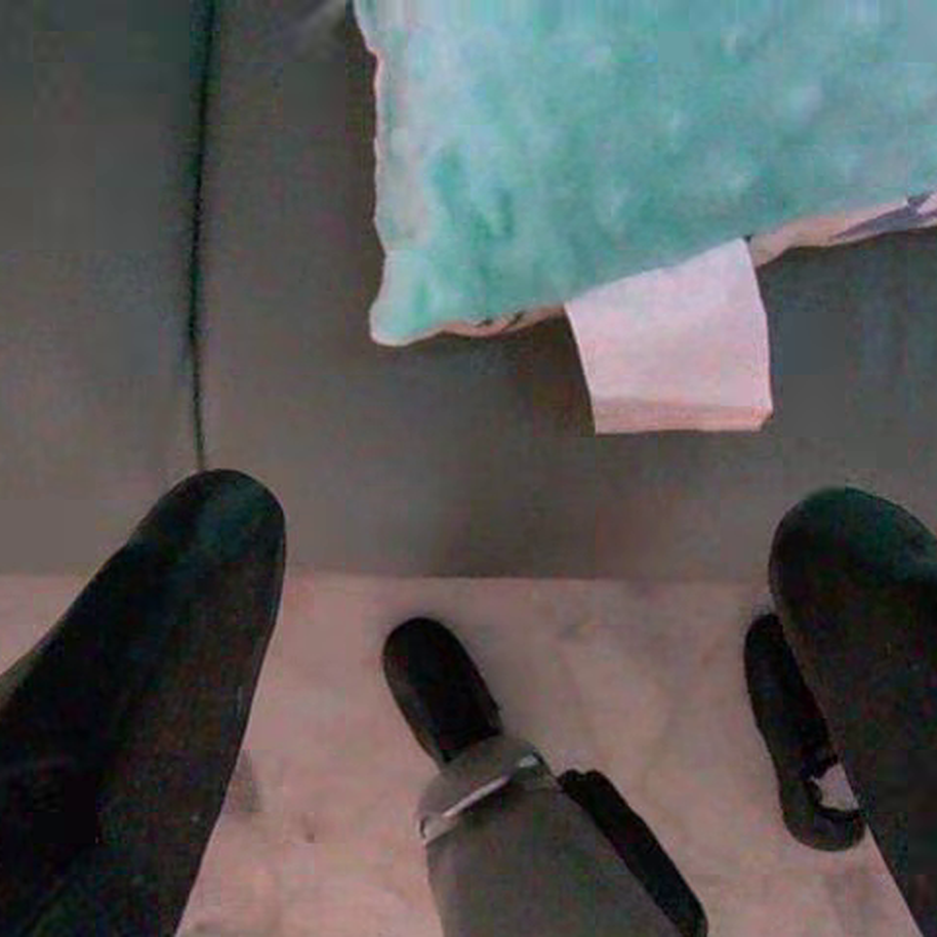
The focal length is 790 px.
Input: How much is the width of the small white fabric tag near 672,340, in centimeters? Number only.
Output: 4
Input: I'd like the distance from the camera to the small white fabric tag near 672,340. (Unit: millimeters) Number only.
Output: 179
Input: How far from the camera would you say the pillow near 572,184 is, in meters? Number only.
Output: 0.17
